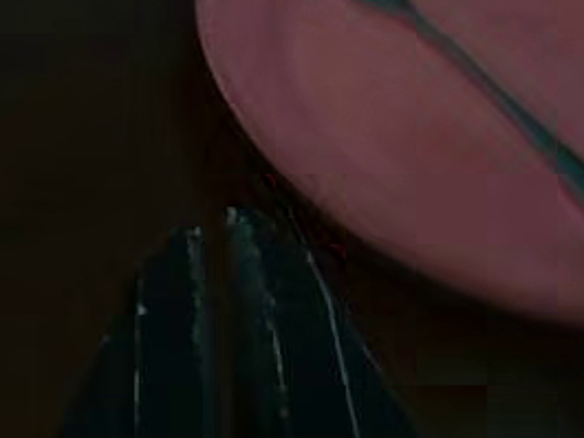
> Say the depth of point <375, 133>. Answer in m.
0.311 meters
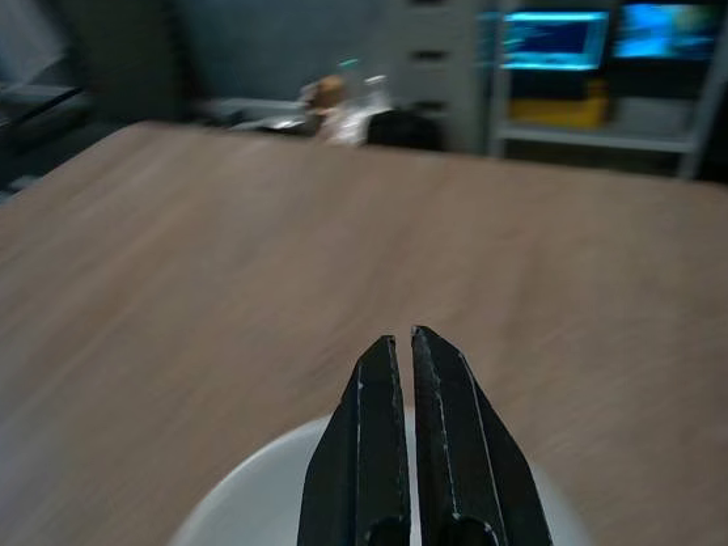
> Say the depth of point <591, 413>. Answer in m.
0.282 meters
